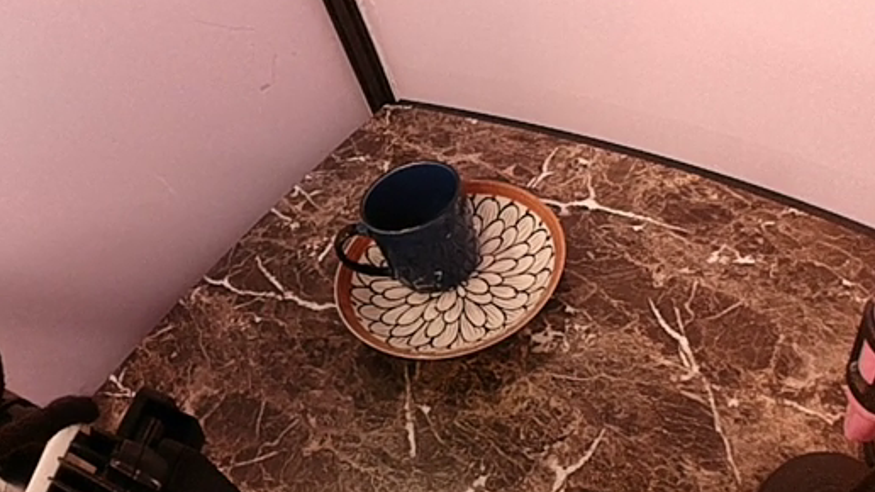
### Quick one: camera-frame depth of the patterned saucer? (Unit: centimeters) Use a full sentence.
The distance between the lens and the patterned saucer is 50 cm.

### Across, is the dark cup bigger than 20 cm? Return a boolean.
False

